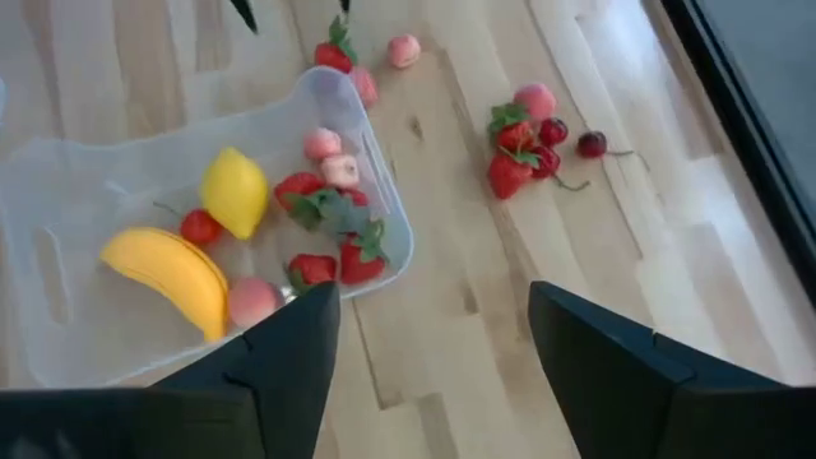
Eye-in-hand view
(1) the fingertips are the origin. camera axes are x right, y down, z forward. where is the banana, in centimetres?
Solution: -15.9, 1.0, 14.6
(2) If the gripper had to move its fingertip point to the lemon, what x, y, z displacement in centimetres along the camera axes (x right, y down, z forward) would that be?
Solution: -12.1, -4.2, 15.8
